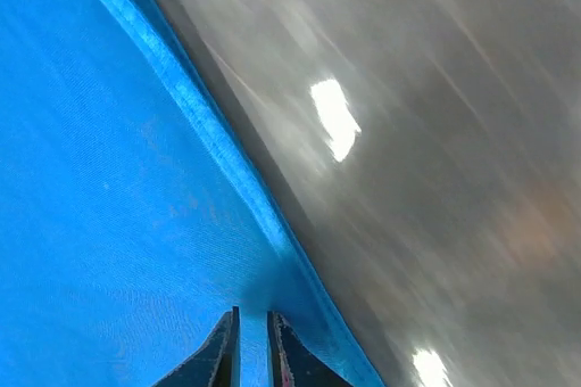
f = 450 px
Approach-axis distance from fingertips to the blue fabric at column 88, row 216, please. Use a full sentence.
The forward offset of the blue fabric at column 88, row 216 from the gripper's fingertips along the gripper's axis is 3.7 cm.
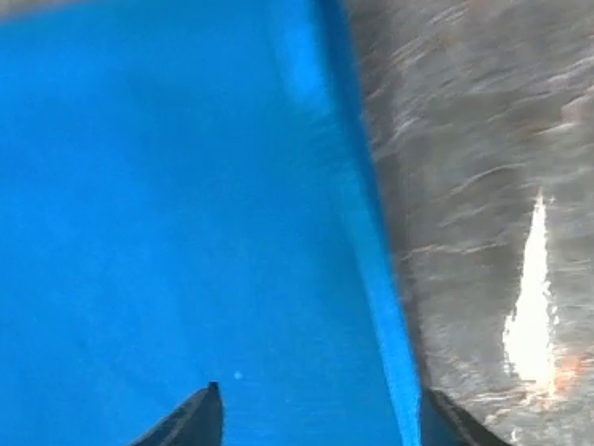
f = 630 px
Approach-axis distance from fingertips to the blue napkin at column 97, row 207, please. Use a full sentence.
The forward offset of the blue napkin at column 97, row 207 from the gripper's fingertips along the gripper's axis is 7.2 cm.
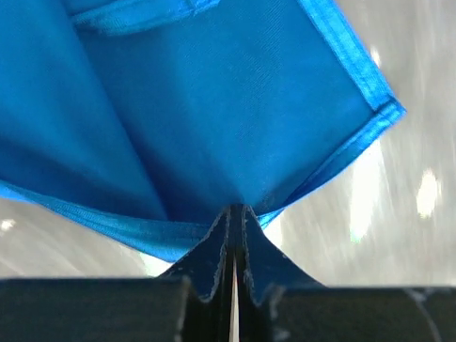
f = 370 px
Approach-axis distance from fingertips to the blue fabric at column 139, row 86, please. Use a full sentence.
The forward offset of the blue fabric at column 139, row 86 from the gripper's fingertips along the gripper's axis is 1.6 cm.
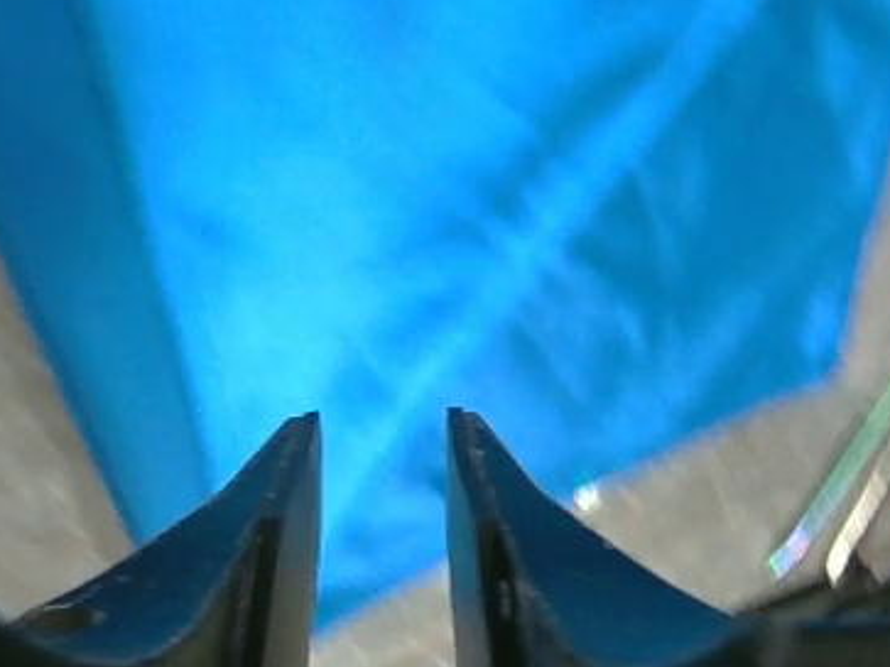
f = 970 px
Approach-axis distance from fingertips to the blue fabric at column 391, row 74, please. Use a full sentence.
The forward offset of the blue fabric at column 391, row 74 from the gripper's fingertips along the gripper's axis is 8.0 cm.
